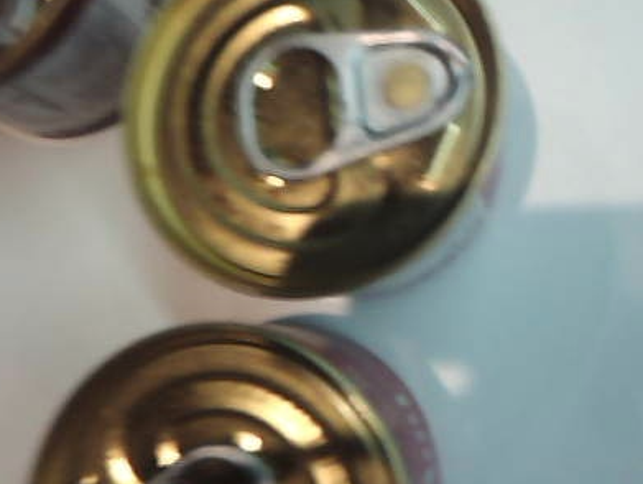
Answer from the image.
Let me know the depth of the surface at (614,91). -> Roughly 5 inches from the viewpoint.
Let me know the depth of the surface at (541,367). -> Roughly 5 inches from the viewpoint.
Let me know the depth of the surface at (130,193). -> Roughly 6 inches from the viewpoint.
